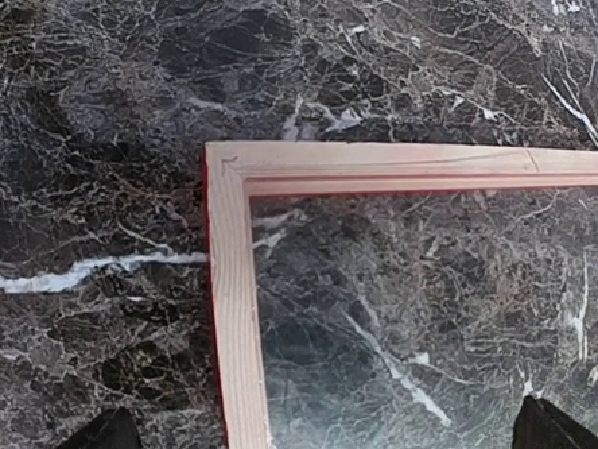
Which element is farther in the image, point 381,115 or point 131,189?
point 381,115

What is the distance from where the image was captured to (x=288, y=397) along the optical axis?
0.197 meters

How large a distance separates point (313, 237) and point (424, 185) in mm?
67

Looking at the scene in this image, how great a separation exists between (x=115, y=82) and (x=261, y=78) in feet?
0.229

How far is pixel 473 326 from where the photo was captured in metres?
0.229

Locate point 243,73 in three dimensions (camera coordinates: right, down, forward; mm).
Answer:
(-27, -71, 211)

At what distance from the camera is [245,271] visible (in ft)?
0.634

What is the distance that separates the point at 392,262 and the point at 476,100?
0.368 feet

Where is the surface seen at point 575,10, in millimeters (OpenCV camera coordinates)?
(227, -173, 303)

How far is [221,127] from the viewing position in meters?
0.205

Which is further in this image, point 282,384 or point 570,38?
point 570,38

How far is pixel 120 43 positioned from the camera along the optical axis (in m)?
0.196

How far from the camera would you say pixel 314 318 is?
0.675 feet

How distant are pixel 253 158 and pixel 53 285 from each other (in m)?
0.101

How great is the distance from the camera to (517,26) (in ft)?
0.900

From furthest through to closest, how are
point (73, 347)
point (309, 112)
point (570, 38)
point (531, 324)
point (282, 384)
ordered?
point (570, 38), point (531, 324), point (309, 112), point (282, 384), point (73, 347)

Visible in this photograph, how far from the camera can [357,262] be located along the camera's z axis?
0.707ft

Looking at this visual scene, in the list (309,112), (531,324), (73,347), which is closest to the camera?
(73,347)

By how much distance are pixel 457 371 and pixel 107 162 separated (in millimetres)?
198

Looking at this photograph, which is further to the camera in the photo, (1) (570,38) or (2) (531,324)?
(1) (570,38)

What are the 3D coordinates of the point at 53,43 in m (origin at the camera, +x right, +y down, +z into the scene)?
(-0.117, -0.083, 0.186)

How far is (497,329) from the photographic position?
0.768 feet

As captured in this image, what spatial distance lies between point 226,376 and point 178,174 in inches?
3.49
